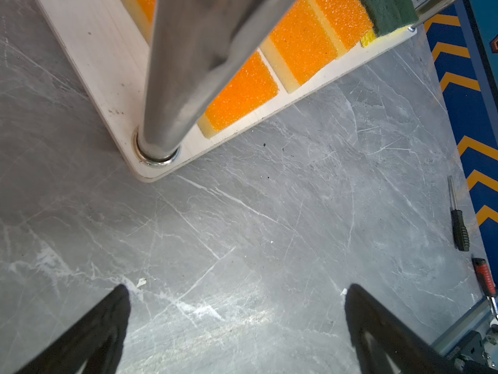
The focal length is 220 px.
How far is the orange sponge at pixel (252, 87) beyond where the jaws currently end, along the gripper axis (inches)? 4.7in in the pointing direction.
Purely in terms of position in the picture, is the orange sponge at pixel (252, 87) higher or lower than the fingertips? In the picture, the orange sponge at pixel (252, 87) appears higher than the fingertips.
